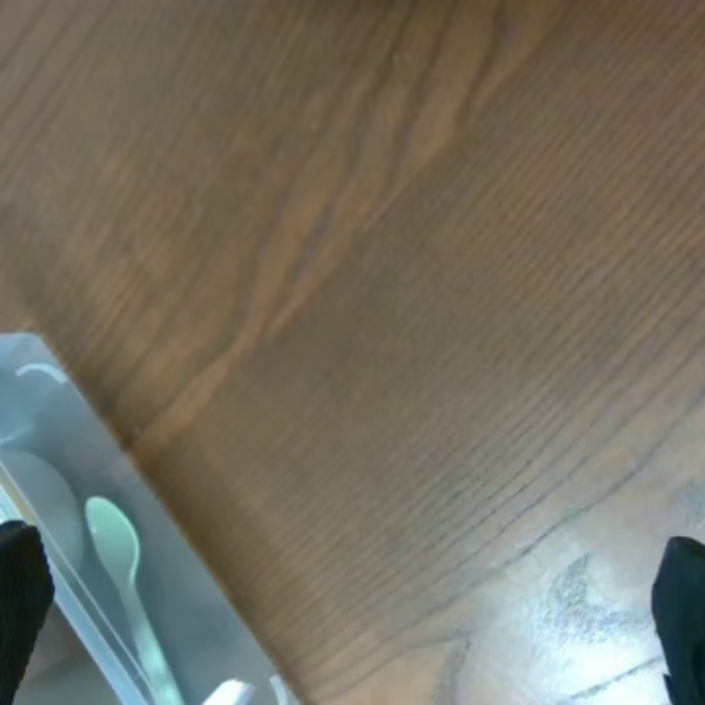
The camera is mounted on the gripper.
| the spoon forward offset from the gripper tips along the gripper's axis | 9.2 inches |
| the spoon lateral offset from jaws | left 5.5 inches |
